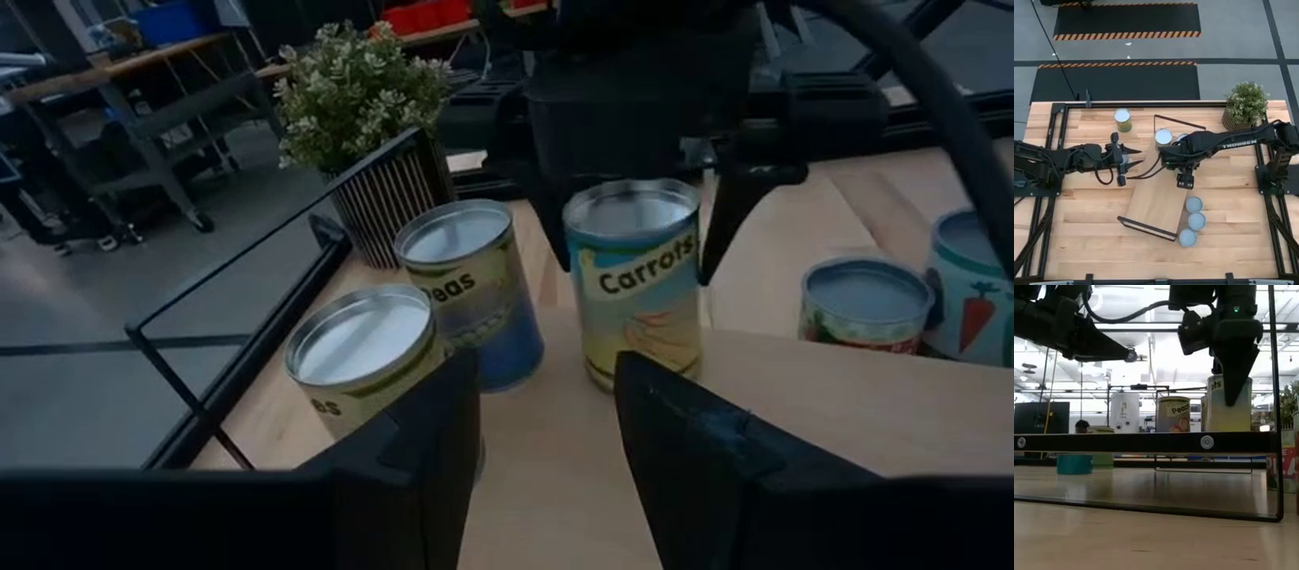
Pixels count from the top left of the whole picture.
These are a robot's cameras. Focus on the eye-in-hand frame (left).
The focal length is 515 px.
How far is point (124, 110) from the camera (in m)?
2.860
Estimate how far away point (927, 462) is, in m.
0.224
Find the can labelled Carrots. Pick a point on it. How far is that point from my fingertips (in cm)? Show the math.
Where the fingertips would meet: at (558, 378), depth ≈ 11.0 cm
Can labelled Carrots: at (635, 278), depth ≈ 24.2 cm
Ahead = object depth - fingertip depth = 24.2 - 11.0 = 13.2 cm
Right of the fingertips ≈ 4.9 cm
Down from the fingertips ≈ -2.5 cm
Straight-line distance = √(ahead² + right² + down²) = √(13.2² + 4.9² + (-2.5)²) = 14.3 cm
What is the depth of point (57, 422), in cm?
189.8
